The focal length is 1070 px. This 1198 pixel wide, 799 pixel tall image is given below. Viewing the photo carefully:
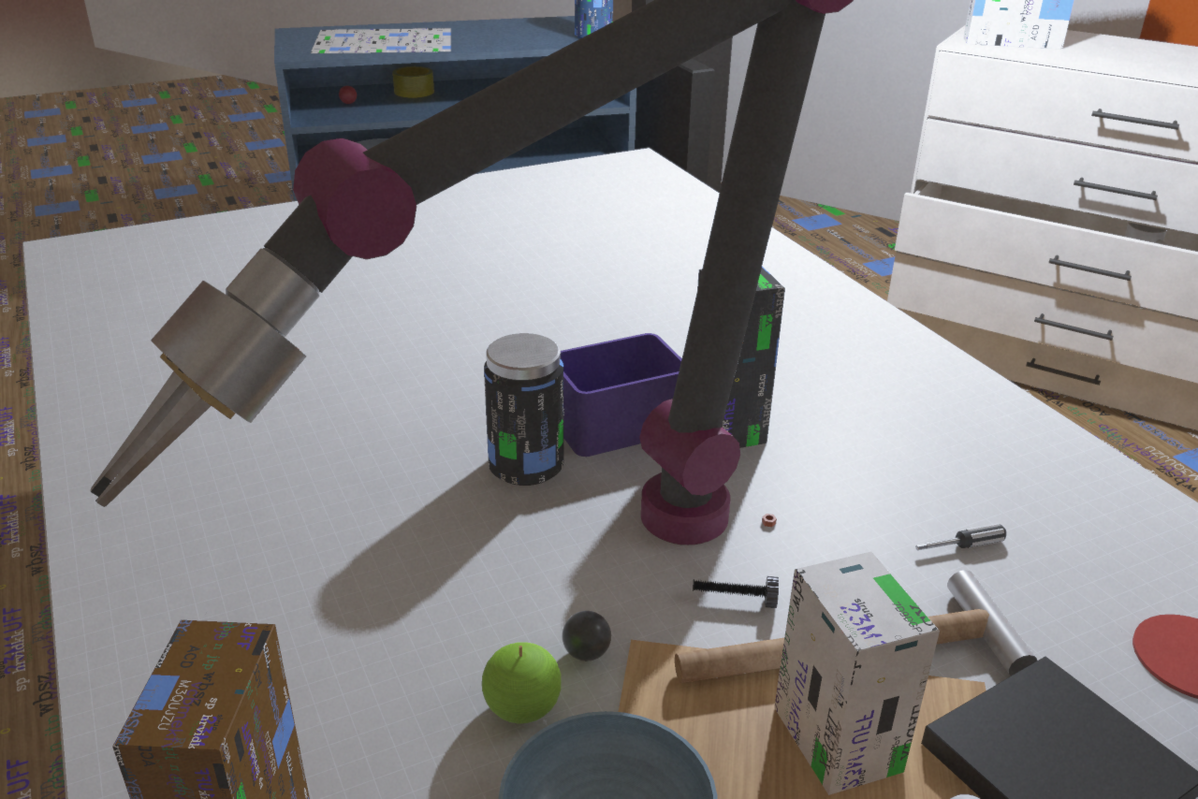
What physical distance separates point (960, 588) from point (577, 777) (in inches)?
15.86

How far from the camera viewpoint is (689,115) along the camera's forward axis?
2402mm

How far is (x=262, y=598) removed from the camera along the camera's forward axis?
993 millimetres

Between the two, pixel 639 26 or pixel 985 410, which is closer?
pixel 639 26

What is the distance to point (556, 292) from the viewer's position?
1539 mm

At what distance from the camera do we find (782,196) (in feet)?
11.65

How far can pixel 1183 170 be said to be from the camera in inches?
84.89

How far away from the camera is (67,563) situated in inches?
40.54

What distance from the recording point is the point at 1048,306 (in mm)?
2352

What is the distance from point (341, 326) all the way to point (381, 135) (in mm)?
1351

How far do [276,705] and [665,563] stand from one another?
441 mm

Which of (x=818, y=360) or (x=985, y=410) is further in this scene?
(x=818, y=360)

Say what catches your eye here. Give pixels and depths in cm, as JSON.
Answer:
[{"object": "jar", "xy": [524, 408], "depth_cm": 108.7}, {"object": "ball", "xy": [586, 635], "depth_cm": 90.7}]

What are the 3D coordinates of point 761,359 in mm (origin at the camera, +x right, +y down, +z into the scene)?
(175, -43, 1155)

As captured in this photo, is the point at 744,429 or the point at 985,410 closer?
the point at 744,429

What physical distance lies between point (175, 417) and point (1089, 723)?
2.405ft

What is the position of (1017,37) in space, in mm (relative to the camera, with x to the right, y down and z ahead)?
(897, -775, 2299)

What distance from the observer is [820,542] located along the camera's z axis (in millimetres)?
1074
